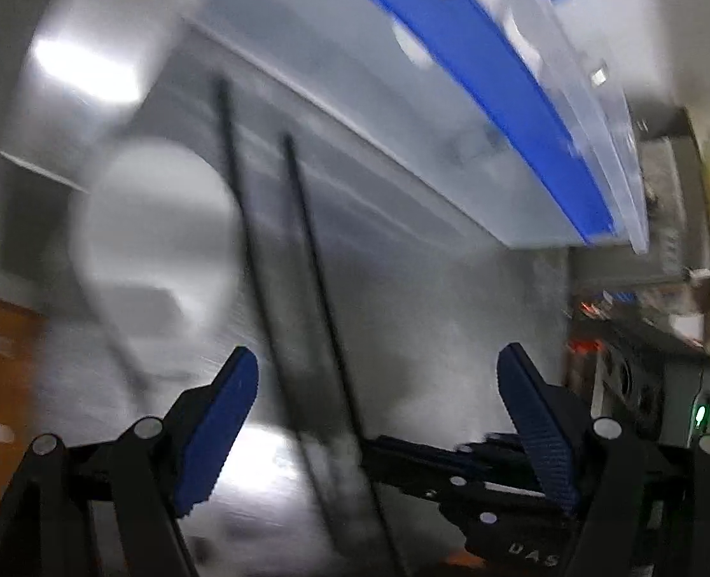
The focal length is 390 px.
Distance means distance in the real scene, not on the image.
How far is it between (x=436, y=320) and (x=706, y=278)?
0.464 metres

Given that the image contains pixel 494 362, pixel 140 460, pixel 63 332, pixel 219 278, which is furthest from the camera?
pixel 494 362

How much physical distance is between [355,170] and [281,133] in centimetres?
5.5

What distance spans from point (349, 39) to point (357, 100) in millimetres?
51

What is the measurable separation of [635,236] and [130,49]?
1.103 feet

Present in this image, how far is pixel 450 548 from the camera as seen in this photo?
29.4 centimetres

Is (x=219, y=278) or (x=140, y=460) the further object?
(x=219, y=278)

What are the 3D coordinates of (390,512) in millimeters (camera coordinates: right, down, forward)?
(22, 153, 236)

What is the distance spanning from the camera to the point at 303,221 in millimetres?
198

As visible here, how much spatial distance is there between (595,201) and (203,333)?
22.6 cm

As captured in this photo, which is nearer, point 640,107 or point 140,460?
point 140,460

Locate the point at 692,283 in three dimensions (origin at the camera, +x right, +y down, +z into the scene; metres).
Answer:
(0.494, 0.003, 0.419)

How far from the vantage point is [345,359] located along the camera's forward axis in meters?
0.214

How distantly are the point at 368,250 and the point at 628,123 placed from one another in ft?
1.100

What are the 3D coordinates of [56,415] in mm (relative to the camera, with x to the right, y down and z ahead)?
(-111, 49, 109)

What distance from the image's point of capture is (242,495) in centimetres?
16.4

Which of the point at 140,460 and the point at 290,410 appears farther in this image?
the point at 290,410

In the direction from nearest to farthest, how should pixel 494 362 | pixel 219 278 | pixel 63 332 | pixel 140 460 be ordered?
pixel 140 460 → pixel 63 332 → pixel 219 278 → pixel 494 362

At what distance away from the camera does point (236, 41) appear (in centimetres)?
16.8

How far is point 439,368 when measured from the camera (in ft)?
0.916

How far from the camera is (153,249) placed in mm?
140

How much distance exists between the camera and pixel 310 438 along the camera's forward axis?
19.4 centimetres

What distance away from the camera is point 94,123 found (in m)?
0.118
